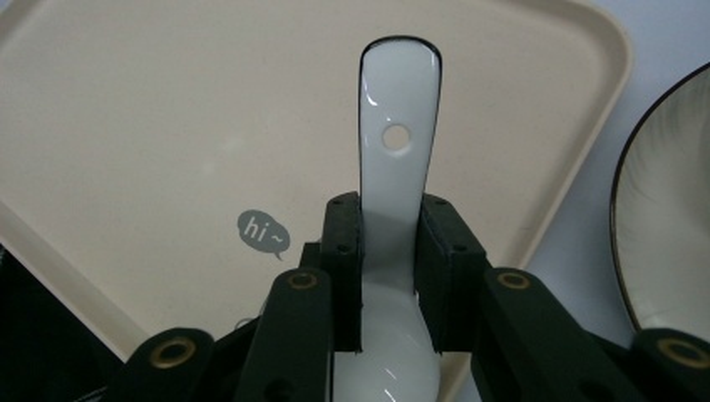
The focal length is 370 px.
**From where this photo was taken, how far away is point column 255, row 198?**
I'd estimate 19.1 cm.

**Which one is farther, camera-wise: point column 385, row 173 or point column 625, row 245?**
I think point column 625, row 245.

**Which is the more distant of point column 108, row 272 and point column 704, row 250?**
Probably point column 108, row 272.

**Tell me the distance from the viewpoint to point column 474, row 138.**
Estimated at 17.9 cm.

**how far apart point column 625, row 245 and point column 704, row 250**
About 4.0 cm, straight-line.

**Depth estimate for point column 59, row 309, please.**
Roughly 19.1 cm.

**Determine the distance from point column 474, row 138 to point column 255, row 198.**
I'd say 11.6 cm.

